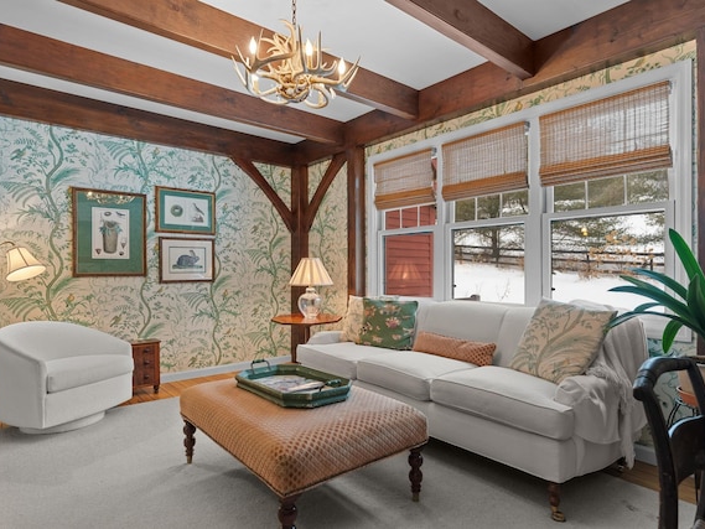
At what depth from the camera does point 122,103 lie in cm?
394

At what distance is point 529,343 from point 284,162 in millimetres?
3588

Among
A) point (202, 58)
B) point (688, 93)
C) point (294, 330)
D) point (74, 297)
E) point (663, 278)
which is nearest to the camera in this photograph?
point (663, 278)

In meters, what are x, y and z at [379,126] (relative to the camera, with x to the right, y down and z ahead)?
(0.26, -1.32, 4.27)

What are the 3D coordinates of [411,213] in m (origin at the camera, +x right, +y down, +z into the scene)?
(0.58, -0.50, 4.34)

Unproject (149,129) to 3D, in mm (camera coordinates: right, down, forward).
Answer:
(-1921, -1276, 4154)

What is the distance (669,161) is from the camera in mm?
2566

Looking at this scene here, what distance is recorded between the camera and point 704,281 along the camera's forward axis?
1.95m

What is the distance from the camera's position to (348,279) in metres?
4.63

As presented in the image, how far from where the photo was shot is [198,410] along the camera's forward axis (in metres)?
2.29

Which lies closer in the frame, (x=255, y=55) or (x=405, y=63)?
(x=255, y=55)

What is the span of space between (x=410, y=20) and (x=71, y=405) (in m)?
3.39

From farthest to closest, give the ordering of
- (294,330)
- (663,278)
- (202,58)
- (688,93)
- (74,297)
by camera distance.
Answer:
(294,330)
(74,297)
(202,58)
(688,93)
(663,278)

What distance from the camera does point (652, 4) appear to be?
252 cm

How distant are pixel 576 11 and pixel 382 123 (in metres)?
1.88

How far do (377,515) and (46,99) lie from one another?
3945 mm

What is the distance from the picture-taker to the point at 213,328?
4.77 m

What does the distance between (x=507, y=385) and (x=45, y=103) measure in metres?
4.05

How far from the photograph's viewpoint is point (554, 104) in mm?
3100

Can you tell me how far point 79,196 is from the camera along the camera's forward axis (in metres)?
3.93

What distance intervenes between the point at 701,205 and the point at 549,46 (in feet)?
4.60

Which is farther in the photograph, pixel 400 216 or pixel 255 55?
pixel 400 216

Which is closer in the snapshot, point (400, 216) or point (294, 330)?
point (400, 216)
